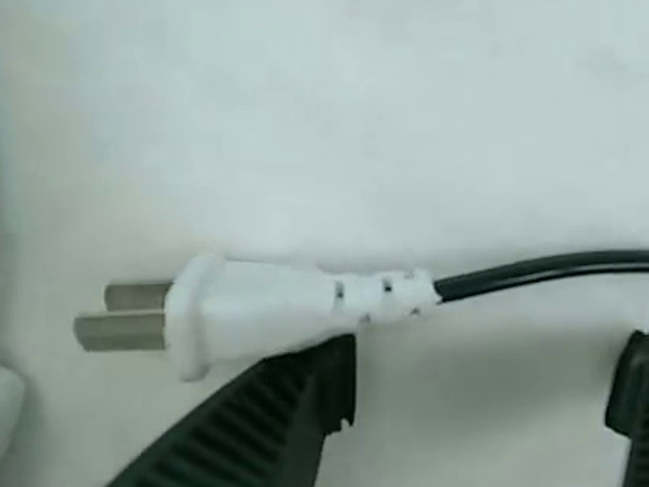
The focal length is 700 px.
[request] Check whether the distance from the camera to the white two-prong plug at (267, 306) is below 10 inches. Answer in JSON.
[reply] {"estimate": true}
[request] Give an estimate of the distance between the prongs at (123, 315) and the white two-prong plug at (267, 306). (in inches) No need to be exact. Answer in JSON.
[reply] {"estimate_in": 1}
[request] distance camera the table at (544, 27)
(in inches) No need to be exact. Answer in JSON.
[reply] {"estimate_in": 4}
[request] Work out how far pixel (365, 310) is from the table at (544, 27). (in inches) No need to be exact. Answer in JSON.
[reply] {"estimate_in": 2}
[request] How far back from the lens is pixel (238, 3) in inches? No need to be exact. Answer in JSON.
[reply] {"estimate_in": 4}
[request] What's the z-distance of pixel (350, 160) from the camera in inches? No need to be exact. Answer in JSON.
[reply] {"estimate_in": 4}
[request] Compute the norm of the vector from pixel (5, 328) to pixel (438, 393). (in inches) No need to be exact. Answer in JSON.
[reply] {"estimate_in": 3}
